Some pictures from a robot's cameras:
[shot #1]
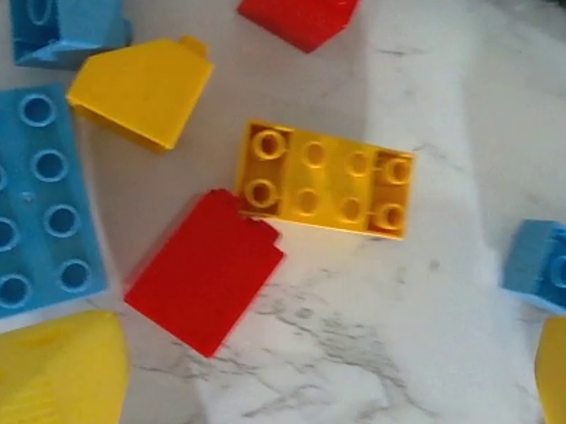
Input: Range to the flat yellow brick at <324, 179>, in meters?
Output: 0.189 meters.
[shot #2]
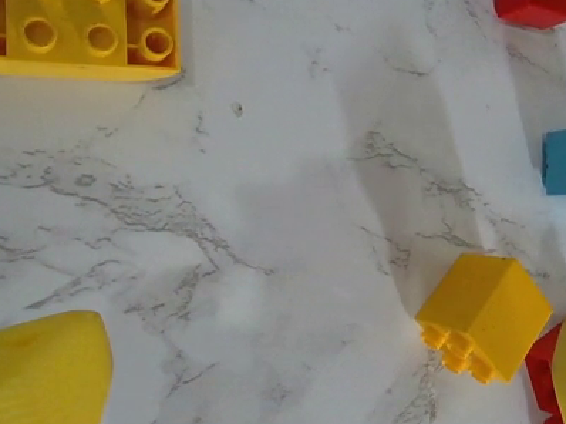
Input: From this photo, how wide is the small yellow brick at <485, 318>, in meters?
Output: 0.044 meters.
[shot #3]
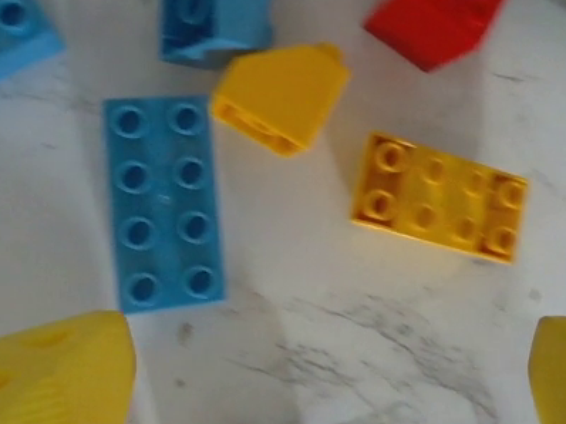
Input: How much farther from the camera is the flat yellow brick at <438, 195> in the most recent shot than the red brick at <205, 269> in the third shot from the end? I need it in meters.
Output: 0.027 meters.
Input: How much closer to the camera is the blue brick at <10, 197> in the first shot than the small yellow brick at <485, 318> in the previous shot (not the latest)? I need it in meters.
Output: 0.057 meters.
